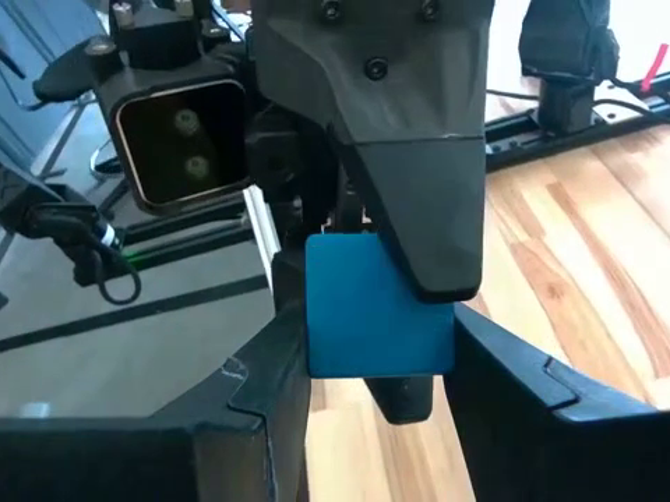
Figure out whether the point at (345, 151) or the point at (268, 258) is nearer the camera.
the point at (345, 151)
How far from the camera would you say the point at (531, 52) is?
468 millimetres
Which one's nearer, the point at (55, 395) or the point at (191, 222)?
the point at (191, 222)
The point at (64, 293) is how far from the camera?
1851 millimetres
Range to the point at (325, 441)?
377 millimetres
